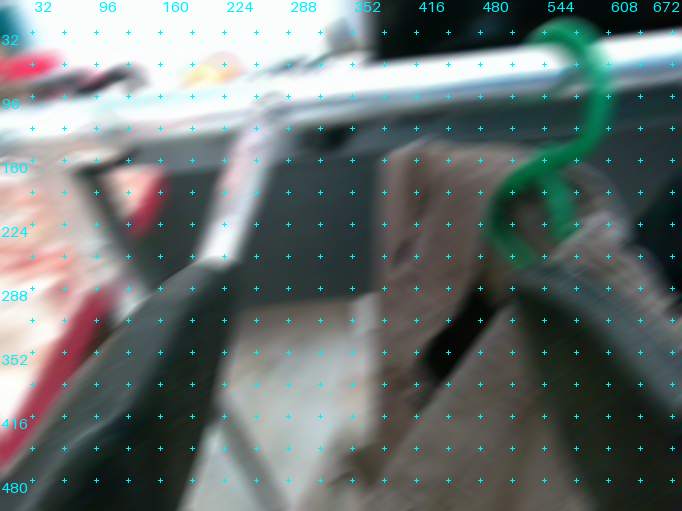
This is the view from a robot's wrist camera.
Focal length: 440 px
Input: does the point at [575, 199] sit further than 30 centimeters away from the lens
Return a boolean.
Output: False
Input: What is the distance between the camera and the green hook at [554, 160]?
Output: 17.6 centimeters.
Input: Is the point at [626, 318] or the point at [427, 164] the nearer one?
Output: The point at [626, 318].
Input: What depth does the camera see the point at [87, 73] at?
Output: 92.5 centimeters.
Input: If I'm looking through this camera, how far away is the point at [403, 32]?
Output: 84.3 centimeters.
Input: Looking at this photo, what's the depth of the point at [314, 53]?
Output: 96.4 centimeters.
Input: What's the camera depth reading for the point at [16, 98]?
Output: 86.5 centimeters.
